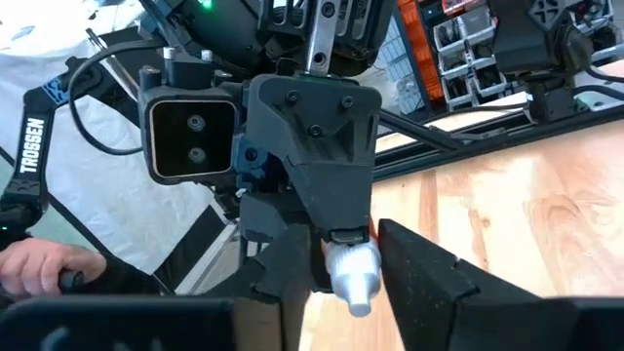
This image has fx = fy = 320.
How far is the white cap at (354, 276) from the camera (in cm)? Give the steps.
True size ≈ 2.0 cm
Edges: (351, 247), (359, 317)
Size in pixels = √((359 − 351)² + (317 − 247)²) = 70 px
Distance from the camera = focal length × true size / size in pixels = 320 × 2.0 / 70 = 9.1 cm
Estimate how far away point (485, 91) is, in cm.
181.5
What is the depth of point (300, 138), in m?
0.13
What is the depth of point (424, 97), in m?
2.27
